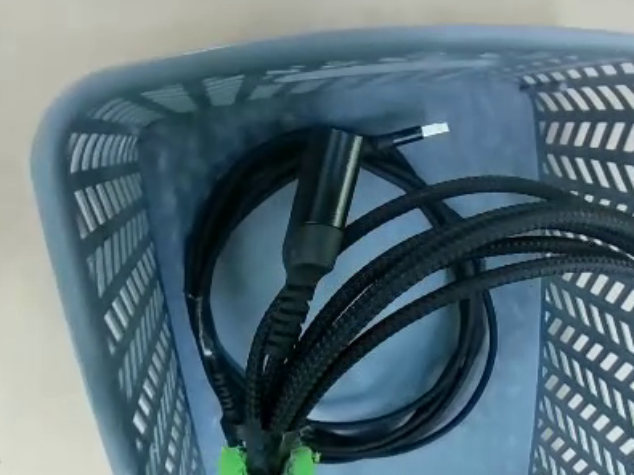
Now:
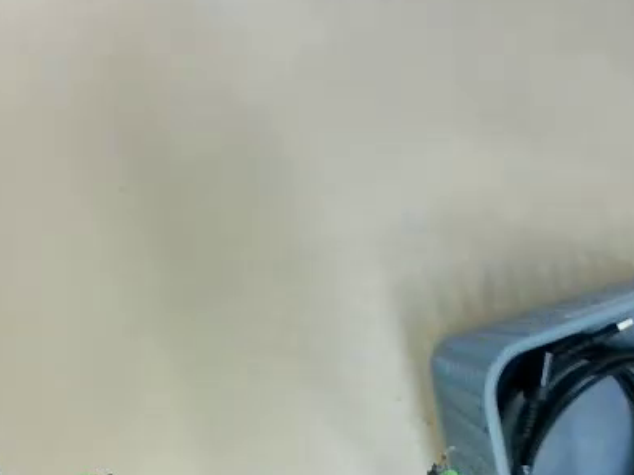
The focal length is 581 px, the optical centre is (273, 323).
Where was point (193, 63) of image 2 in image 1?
out of view
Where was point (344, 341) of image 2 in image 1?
[24, 110]
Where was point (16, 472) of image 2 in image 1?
out of view
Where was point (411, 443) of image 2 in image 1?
hidden
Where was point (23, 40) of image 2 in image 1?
out of view
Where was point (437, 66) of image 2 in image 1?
out of view
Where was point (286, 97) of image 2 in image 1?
out of view
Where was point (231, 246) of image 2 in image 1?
out of view
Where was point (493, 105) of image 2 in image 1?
out of view
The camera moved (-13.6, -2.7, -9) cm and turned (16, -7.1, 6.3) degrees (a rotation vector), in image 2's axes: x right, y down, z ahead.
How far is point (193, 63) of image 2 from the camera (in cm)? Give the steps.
Same point in image 1: out of view, so can't triangulate
Estimated depth ≈ 34.9 cm
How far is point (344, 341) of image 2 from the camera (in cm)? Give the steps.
Same point in image 1: (24, 110)
Lens distortion: too large to triangulate
Estimated depth ≈ 36.3 cm
